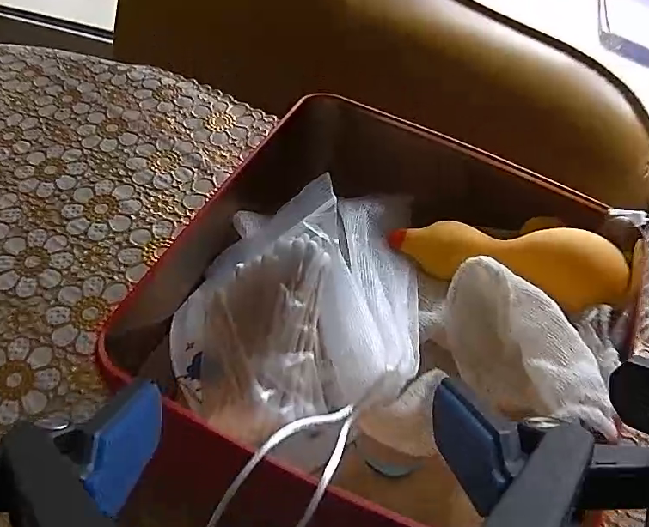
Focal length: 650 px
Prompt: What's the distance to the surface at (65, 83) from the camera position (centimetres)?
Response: approximately 37.7 centimetres

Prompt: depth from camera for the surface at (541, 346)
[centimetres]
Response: approximately 21.3 centimetres

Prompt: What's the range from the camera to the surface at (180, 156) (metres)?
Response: approximately 0.346 metres

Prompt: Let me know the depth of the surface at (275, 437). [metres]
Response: approximately 0.186 metres

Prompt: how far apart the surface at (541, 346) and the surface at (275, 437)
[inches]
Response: approximately 3.8 inches

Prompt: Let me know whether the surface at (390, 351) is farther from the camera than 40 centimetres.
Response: no

